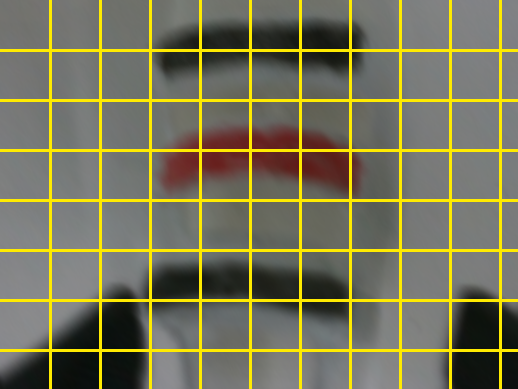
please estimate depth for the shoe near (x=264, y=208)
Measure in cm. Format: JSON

{"value_cm": 11.4}

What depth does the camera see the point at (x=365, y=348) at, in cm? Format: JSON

{"value_cm": 15.8}

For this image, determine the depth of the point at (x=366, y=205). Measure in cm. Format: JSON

{"value_cm": 14.6}

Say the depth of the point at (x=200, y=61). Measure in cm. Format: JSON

{"value_cm": 11.8}

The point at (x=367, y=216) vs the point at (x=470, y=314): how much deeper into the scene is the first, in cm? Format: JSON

{"value_cm": 3.9}

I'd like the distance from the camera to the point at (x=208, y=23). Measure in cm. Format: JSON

{"value_cm": 12.7}

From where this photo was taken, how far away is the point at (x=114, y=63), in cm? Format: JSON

{"value_cm": 14.1}

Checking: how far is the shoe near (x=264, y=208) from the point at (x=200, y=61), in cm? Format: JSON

{"value_cm": 3.6}

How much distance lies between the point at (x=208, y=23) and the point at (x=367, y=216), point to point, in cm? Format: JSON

{"value_cm": 6.5}

